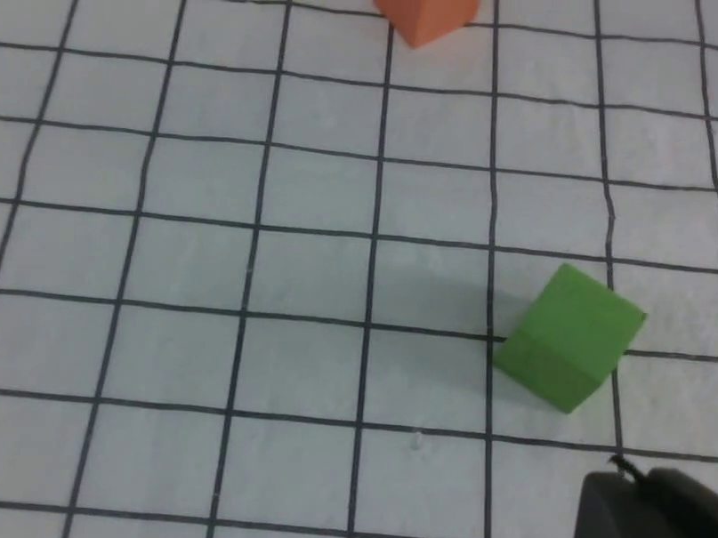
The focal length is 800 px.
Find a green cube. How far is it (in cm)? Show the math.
Location: (567, 345)
Edge pixels: (533, 392), (607, 288)
Span in the image = sqrt((607 - 533)^2 + (392 - 288)^2) = 128 px
True span ≈ 4.6 cm
Distance = focal length * true span / span in the image = 800 * 4.6 / 128 = 28.7 cm
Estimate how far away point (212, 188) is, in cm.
33.1
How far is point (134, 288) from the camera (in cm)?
31.0
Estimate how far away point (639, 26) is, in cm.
38.3
